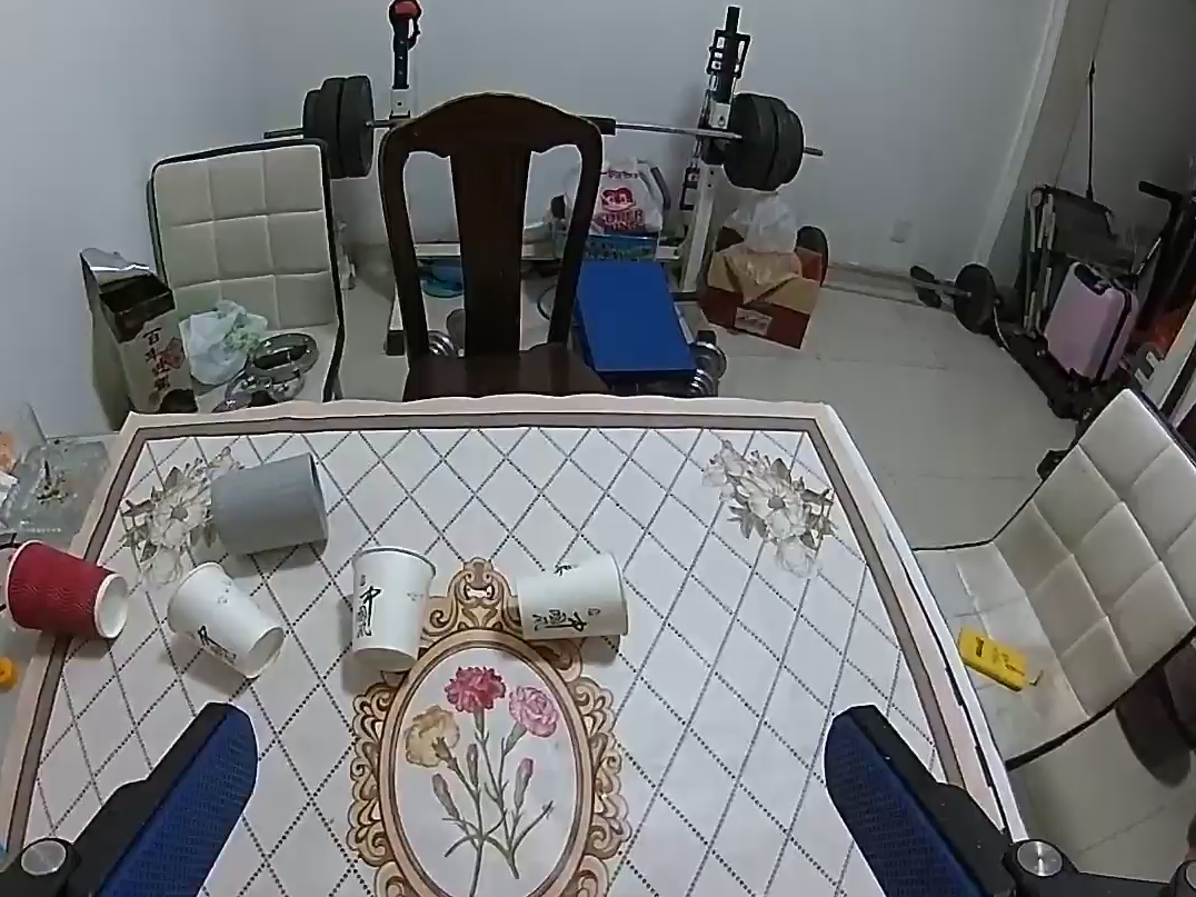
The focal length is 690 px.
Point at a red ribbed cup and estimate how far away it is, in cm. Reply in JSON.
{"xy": [65, 591], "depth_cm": 50.9}
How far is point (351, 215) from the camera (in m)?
2.31
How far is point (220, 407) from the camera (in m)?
1.21
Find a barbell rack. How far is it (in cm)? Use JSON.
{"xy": [716, 113], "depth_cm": 184.1}
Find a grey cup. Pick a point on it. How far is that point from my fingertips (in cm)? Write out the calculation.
Where the fingertips would meet: pixel (545, 703), depth ≈ 12.9 cm
Grey cup: pixel (268, 502), depth ≈ 58.9 cm
Ahead = object depth − fingertip depth = 58.9 − 12.9 = 46.0 cm
Right of the fingertips ≈ -24.6 cm
Down from the fingertips ≈ -4.7 cm
Distance = √(ahead² + right² + down²) = √(46.0² + (-24.6)² + (-4.7)²) = 52.4 cm
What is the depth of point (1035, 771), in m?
0.96
